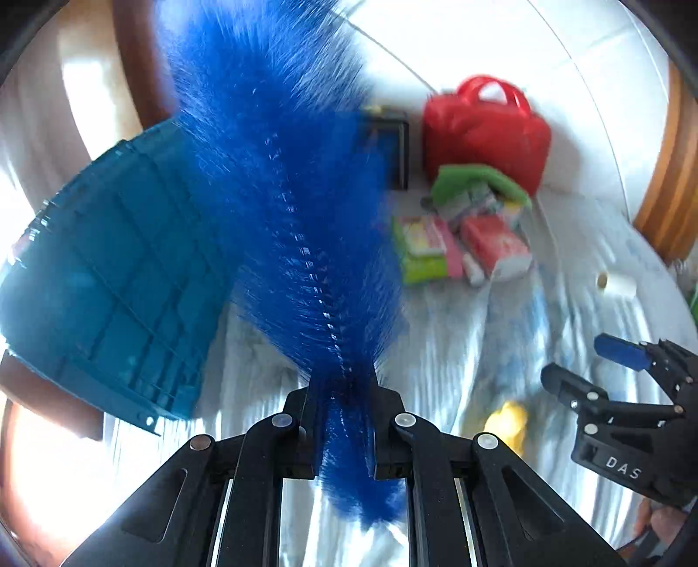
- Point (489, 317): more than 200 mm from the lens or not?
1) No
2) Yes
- 2
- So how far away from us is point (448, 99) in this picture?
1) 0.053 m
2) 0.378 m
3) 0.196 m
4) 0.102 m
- 2
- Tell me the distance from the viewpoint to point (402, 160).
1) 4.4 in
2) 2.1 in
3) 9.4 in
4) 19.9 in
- 4
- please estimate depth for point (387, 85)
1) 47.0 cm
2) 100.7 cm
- 1
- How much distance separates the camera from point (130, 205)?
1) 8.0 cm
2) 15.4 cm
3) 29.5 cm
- 2
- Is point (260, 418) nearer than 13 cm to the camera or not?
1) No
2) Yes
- 1
